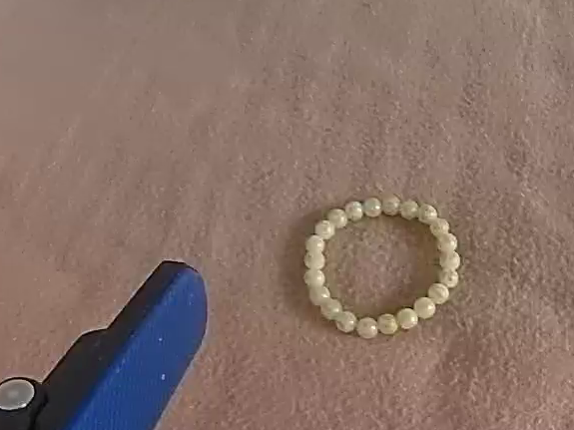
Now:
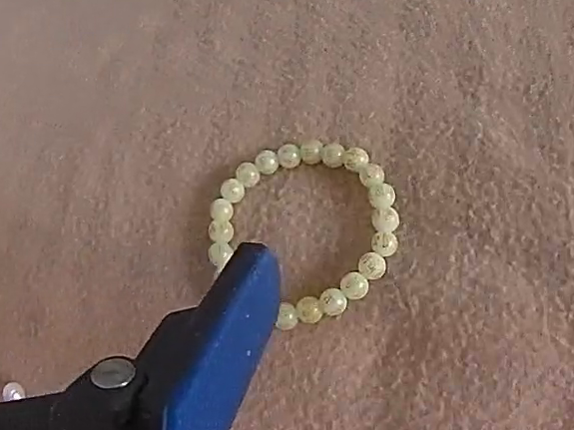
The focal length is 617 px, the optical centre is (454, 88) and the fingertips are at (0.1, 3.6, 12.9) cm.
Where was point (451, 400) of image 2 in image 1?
[496, 395]
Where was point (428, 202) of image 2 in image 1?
[482, 249]
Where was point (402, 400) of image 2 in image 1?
[458, 394]
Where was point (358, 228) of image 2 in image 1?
[427, 266]
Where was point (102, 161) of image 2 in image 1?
[203, 196]
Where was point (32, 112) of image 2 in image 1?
[128, 146]
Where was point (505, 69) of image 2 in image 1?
[543, 155]
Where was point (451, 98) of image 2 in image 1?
[501, 173]
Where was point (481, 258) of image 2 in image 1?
[521, 294]
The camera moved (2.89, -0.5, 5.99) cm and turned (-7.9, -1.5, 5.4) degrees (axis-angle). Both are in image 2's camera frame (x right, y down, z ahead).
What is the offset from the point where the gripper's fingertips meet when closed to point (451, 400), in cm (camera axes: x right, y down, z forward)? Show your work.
Same point in image 1: (496, 395)
Lens distortion: significant, but it mostly cancels in the depth
Without the rotation = (496, 395) rotated by (7.9, 1.5, -5.4) degrees = (533, 290)
Disparity in y = 290 - 400 = -110 px
Pixels from centre = 290 - 88 = 202 px
Depth = (focal length · move down - pixels from centre · move ahead) / disparity = (617 · (-0.5) - 202 · 5.99) / (-110) = (-308.5 - 1209.98) / (-110) = -1518.48 / (-110) = 13.8 cm
Right of the camera ≈ -0.1 cm
Down from the camera ≈ 7.7 cm
From the fingertips = (right, down, depth) - fingertips = (-0.1, 7.7, 13.8) - (0.1, 3.6, 12.9) = (-0.2, 4.1, 0.9) cm
Would the fingertips close on that exact spot? no
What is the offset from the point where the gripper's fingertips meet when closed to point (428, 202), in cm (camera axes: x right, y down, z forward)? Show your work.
Same point in image 1: (482, 249)
Lens distortion: small
Without the rotation = (482, 249) rotated by (7.9, 1.5, -5.4) degrees = (508, 157)
Disparity in x = 508 - 428 = 80 px
Pixels from centre = 508 - 454 = 54 px
Depth = (focal length · move right - pixels from centre · move ahead) / disparity = (617 · 2.89 - 54 · 5.99) / 80 = (1783.13 - 323.46) / 80 = 1459.67 / 80 = 18.2 cm
Right of the camera = (x - centre x) · depth / focal length = (428 - 454) · 18.2 / 617 = -0.8 cm
Down from the camera = (y - centre y) · depth / focal length = (202 - 88) · 18.2 / 617 = 3.4 cm
From the fingertips = (right, down, depth) - fingertips = (-0.8, 3.4, 18.2) - (0.1, 3.6, 12.9) = (-0.9, -0.2, 5.3) cm
Would the fingertips close on that exact spot? no
